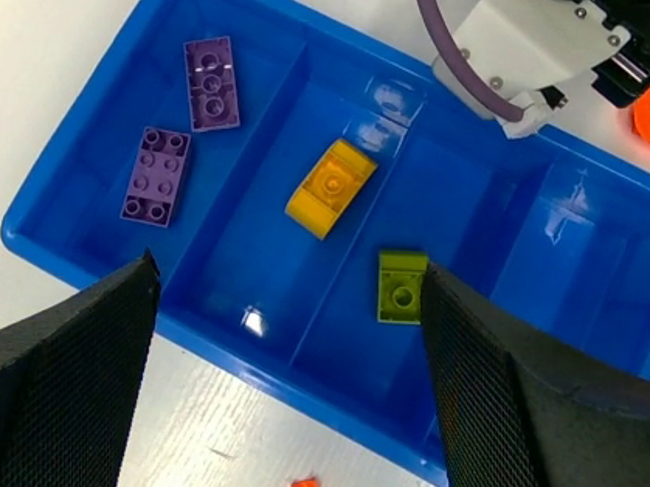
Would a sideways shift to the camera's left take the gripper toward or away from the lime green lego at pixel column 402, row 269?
away from
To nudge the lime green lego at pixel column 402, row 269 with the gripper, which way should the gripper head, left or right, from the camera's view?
right
